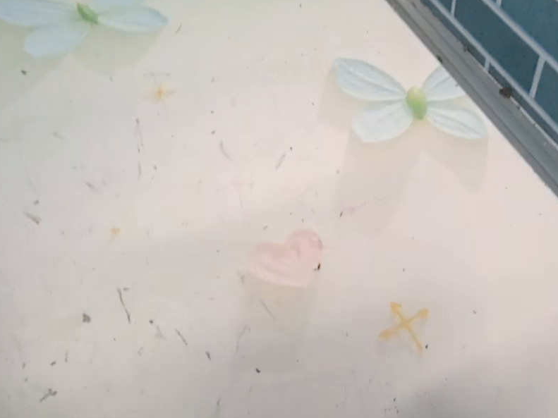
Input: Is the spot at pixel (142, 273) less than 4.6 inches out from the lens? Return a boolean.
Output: false
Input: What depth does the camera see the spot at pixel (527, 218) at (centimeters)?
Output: around 24.2 centimeters
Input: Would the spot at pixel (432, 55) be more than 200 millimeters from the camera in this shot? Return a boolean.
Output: true
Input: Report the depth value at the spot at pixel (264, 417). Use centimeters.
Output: around 19.8 centimeters
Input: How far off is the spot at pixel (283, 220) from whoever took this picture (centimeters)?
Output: around 26.1 centimeters
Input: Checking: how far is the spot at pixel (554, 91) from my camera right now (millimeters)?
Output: around 328 millimeters
